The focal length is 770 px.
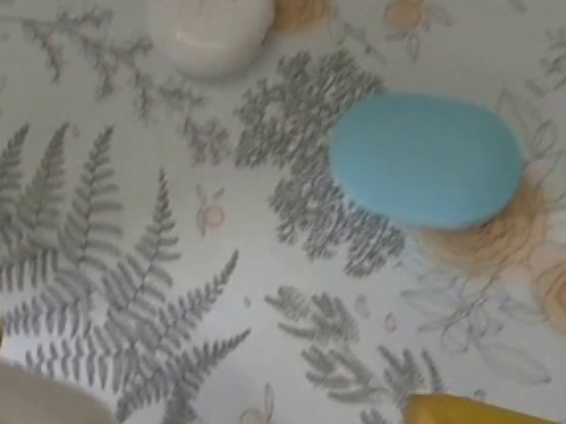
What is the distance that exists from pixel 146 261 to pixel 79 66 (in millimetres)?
87

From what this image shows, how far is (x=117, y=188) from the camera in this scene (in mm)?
295

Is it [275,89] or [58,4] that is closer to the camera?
[275,89]

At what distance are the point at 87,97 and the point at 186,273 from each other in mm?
84

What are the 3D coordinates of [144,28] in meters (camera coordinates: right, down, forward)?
(-0.056, -0.075, 0.307)

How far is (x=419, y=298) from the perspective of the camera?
0.894 feet

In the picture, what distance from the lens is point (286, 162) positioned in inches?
11.32

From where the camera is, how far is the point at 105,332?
0.937ft

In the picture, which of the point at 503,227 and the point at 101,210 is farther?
the point at 101,210

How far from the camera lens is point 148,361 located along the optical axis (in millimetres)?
282

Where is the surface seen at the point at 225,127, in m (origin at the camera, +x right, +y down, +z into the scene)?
(-0.022, -0.032, 0.294)

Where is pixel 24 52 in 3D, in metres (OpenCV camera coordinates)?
(-0.110, -0.068, 0.313)

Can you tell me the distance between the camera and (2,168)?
30.5 cm

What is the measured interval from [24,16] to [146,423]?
0.577 ft

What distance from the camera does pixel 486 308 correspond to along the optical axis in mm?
269

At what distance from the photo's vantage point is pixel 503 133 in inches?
9.97

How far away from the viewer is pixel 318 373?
0.272m

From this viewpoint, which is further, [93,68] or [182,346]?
[93,68]

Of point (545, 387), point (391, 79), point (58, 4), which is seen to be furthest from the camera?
point (58, 4)

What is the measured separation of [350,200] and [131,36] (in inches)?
4.38

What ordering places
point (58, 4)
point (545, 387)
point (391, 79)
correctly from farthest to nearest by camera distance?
point (58, 4), point (391, 79), point (545, 387)

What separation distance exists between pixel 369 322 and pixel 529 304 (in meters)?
0.051

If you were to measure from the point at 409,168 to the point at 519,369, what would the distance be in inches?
2.86
